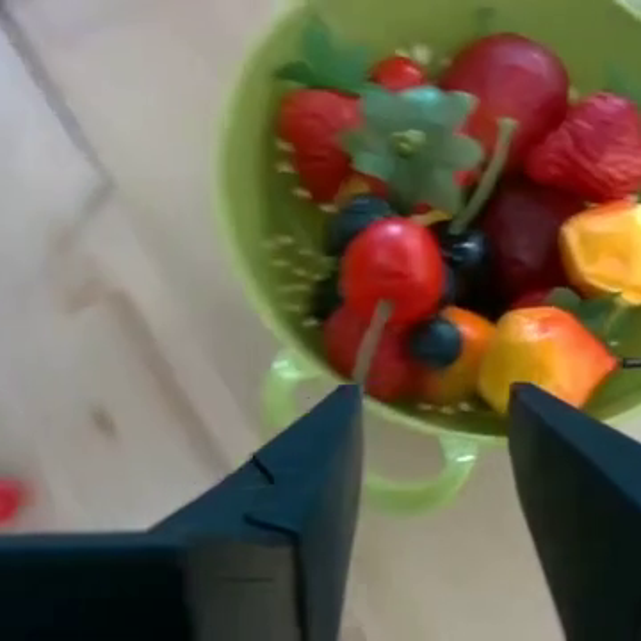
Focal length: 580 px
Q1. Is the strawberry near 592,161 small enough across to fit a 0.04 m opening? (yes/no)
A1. Yes

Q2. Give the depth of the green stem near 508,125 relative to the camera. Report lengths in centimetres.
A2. That's 16.5 cm.

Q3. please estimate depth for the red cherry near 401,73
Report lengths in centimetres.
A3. 18.1 cm or so.

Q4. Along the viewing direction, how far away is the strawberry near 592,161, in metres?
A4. The strawberry near 592,161 sits about 0.161 m away.

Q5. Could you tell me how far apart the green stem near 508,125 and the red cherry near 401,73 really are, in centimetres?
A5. I get 4.0 cm.

